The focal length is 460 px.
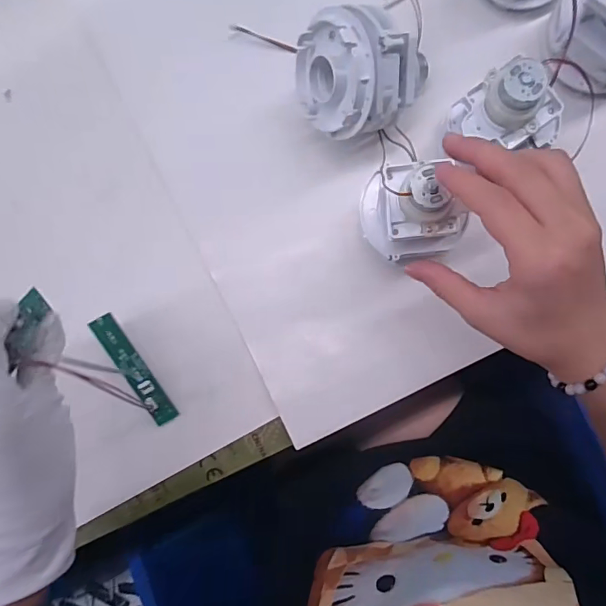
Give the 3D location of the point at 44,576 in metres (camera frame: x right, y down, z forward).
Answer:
(-0.120, 0.128, 0.210)

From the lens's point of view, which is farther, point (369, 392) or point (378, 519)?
point (378, 519)

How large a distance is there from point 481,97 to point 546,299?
0.139 metres

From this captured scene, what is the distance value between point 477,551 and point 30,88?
47.4 cm

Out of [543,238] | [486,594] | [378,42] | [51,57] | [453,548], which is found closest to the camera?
[543,238]

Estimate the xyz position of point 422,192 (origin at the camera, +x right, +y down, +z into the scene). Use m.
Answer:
(0.066, -0.060, 0.252)

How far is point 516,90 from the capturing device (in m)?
0.250

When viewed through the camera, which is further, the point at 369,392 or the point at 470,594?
the point at 369,392

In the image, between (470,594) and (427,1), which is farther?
(427,1)

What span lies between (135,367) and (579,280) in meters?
0.283

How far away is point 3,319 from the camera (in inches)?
8.76

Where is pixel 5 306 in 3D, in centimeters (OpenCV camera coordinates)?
(-14.7, 0.3, 23.5)

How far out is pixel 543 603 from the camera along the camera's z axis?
0.727 ft

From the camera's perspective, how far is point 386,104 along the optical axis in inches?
11.58

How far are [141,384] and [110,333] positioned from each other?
0.137 feet

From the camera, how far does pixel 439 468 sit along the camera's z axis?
39.6 cm

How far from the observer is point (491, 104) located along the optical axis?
271 mm

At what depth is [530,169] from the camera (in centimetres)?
21.7

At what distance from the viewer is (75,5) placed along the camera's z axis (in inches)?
14.23

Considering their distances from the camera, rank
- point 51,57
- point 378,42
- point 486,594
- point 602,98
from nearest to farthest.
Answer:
point 486,594 < point 378,42 < point 602,98 < point 51,57

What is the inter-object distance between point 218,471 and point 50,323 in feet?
0.519

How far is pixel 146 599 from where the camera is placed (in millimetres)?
498

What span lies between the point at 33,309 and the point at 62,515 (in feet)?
0.403
